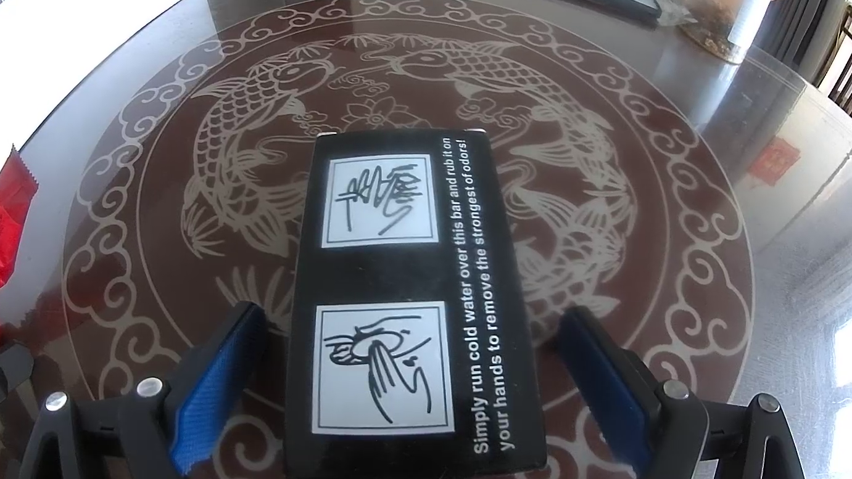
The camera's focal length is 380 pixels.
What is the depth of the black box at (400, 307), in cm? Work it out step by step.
Actual size ≈ 5.7 cm
Edge pixels: (292, 309), (526, 306)
Size in the image = √((526 − 292)² + (309 − 306)²) = 234 px
Depth = focal length × actual size / size in the image = 380 × 5.7 / 234 = 9.3 cm
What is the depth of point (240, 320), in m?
0.098
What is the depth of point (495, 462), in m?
0.066
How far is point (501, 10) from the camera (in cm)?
25.8
